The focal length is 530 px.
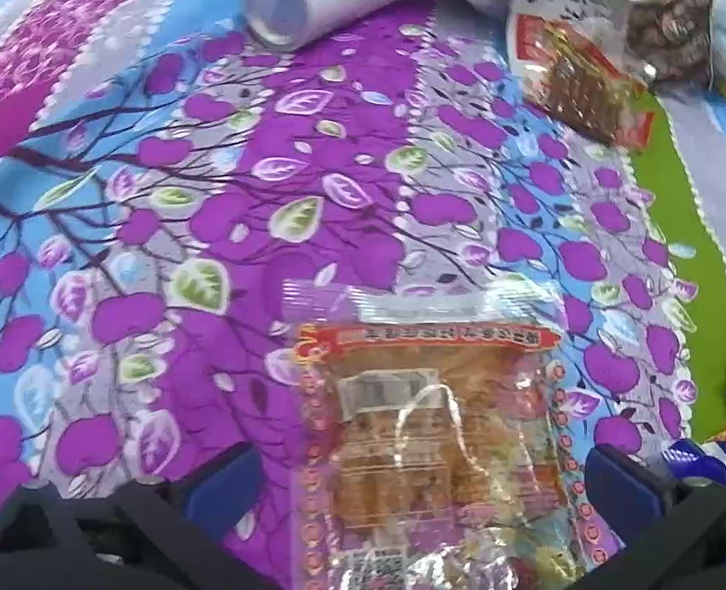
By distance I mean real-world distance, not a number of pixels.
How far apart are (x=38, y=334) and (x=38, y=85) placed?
15.4 cm

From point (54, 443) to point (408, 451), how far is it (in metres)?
0.116

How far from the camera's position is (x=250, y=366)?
172 millimetres

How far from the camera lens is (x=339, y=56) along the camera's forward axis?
28.7 centimetres

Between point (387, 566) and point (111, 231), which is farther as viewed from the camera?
point (111, 231)

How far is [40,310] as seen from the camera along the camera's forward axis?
16.7 centimetres

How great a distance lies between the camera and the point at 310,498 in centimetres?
15.3

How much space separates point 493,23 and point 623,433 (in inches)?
11.72

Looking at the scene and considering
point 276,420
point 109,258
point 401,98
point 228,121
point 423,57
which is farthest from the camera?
point 423,57

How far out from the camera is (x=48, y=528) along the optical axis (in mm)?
71

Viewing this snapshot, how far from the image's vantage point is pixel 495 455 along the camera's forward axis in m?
0.165

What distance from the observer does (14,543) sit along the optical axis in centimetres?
6.9

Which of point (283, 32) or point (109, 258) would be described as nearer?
point (109, 258)

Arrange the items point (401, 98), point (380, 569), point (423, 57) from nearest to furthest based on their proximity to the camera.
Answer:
1. point (380, 569)
2. point (401, 98)
3. point (423, 57)

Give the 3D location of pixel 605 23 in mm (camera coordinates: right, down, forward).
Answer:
(164, -196, 310)

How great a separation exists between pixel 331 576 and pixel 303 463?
0.036 meters

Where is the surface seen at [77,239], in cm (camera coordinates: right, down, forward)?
(-11.3, -2.3, 18.6)

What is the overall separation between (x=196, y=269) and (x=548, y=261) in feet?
0.475

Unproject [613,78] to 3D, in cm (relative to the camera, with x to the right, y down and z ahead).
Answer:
(16.8, -15.3, 31.3)

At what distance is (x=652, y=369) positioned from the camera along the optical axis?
19.4cm

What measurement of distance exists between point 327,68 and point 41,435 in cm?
23.1

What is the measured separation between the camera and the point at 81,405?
15.3cm

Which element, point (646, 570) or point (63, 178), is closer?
point (646, 570)
